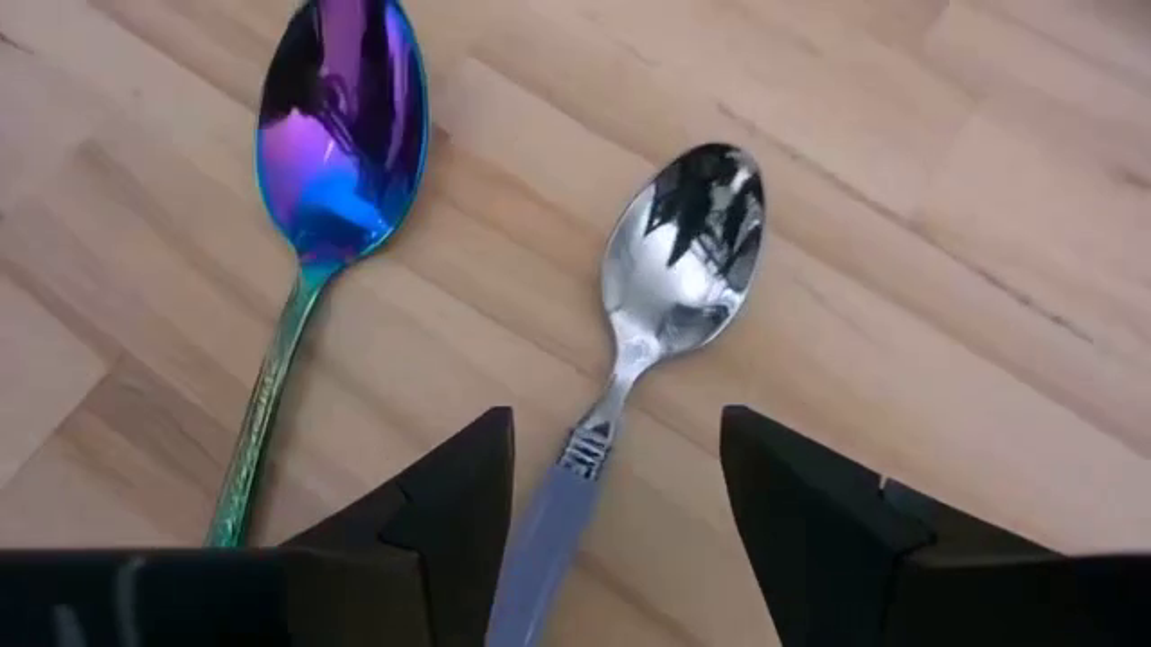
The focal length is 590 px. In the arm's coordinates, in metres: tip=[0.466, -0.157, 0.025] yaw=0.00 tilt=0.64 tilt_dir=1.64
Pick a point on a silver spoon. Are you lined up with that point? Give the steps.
Silver spoon: pixel (669, 286)
Going straight down, the gripper lands at: (622, 439)
Offset right in the image ~ 0.011 m
Offset up in the image ~ 0.033 m
Image right, in the arm's axes = (cos(yaw), sin(yaw)) = (cos(0.00), sin(0.00)) = (1.000, 0.000)
Image up, in the arm's axes = (-sin(yaw), cos(yaw)) = (0.000, 1.000)
Move = offset right * image right + offset up * image up = 0.011 * (1.000, 0.000) + 0.033 * (0.000, 1.000) = (0.011, 0.033) m
New position = tip + move = (0.466, -0.157) + (0.011, 0.033) = (0.477, -0.124) m
Length of the move = sqrt(0.011**2 + 0.033**2) = 0.035 m
Lined up (within 0.02 m)? 0.035 >= 0.02, so no
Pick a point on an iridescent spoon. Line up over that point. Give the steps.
Iridescent spoon: pixel (333, 171)
Going straight down, the gripper lands at: (622, 439)
Offset right in the image ~ -0.065 m
Offset up in the image ~ 0.058 m
Image right, in the arm's axes = (cos(yaw), sin(yaw)) = (cos(0.00), sin(0.00)) = (1.000, 0.000)
Image up, in the arm's axes = (-sin(yaw), cos(yaw)) = (0.000, 1.000)
Move = offset right * image right + offset up * image up = -0.065 * (1.000, 0.000) + 0.058 * (0.000, 1.000) = (-0.065, 0.058) m
New position = tip + move = (0.466, -0.157) + (-0.065, 0.058) = (0.401, -0.099) m
Length of the move = sqrt((-0.065)**2 + 0.058**2) = 0.087 m
Lined up already (within 0.02 m)? 0.087 >= 0.02, so no
